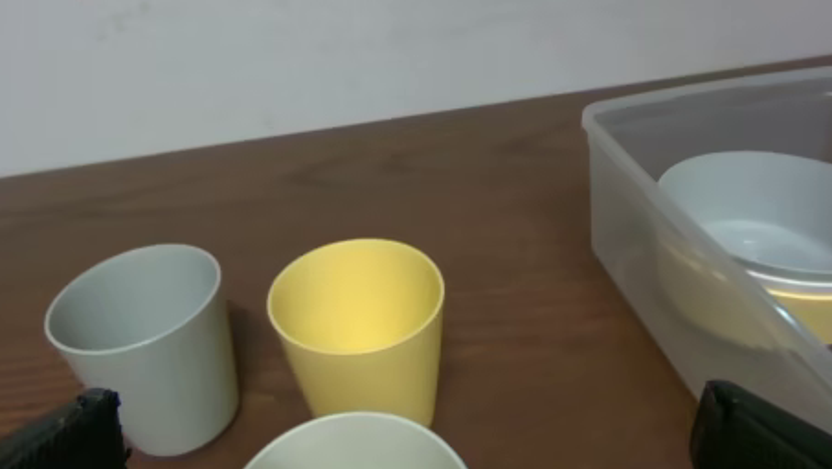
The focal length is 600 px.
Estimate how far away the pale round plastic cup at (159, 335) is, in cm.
29.9
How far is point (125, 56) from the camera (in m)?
0.54
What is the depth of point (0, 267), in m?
0.45
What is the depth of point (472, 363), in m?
0.33
